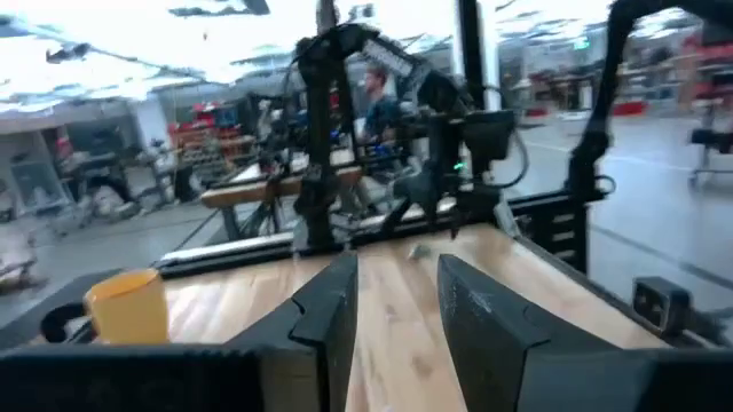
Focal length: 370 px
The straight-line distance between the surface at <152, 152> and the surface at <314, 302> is 5.26 m.
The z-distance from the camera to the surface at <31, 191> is 4.31 m.
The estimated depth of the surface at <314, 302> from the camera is 0.07 m.
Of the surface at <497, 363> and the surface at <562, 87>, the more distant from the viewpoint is the surface at <562, 87>.
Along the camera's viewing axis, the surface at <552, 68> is 4.66 m out.
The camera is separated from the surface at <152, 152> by 4.55 m.
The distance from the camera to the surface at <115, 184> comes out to 4.58 m.
